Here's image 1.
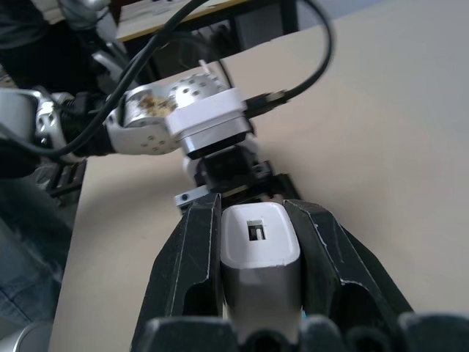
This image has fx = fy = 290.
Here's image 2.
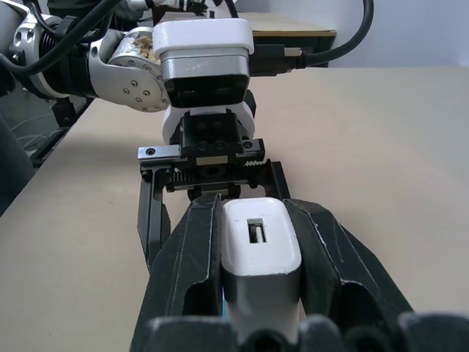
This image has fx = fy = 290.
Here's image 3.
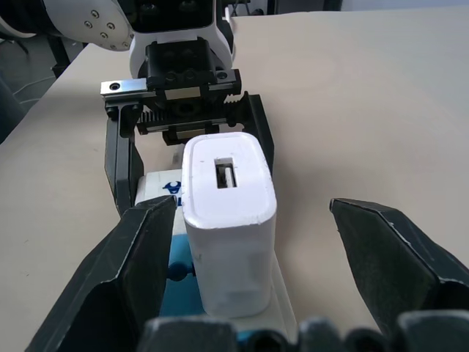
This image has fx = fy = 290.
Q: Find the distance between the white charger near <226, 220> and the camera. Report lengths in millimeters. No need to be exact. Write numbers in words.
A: seventy-nine millimetres
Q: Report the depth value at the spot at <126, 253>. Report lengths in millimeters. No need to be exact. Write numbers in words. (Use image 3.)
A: sixty-four millimetres
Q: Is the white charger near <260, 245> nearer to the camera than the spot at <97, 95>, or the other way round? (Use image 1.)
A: the white charger near <260, 245>
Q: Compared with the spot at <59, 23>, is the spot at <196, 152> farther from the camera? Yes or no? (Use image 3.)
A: no
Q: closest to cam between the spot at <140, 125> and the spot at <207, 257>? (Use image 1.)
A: the spot at <207, 257>
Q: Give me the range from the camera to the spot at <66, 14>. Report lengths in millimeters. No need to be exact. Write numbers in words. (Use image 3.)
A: two hundred thirteen millimetres
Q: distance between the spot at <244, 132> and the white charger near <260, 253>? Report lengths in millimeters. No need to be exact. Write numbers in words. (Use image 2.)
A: one hundred twenty-four millimetres
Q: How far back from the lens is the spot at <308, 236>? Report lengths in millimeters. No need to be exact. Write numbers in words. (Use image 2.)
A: seventy-three millimetres
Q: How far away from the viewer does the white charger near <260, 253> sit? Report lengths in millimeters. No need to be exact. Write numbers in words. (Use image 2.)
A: seventy-six millimetres
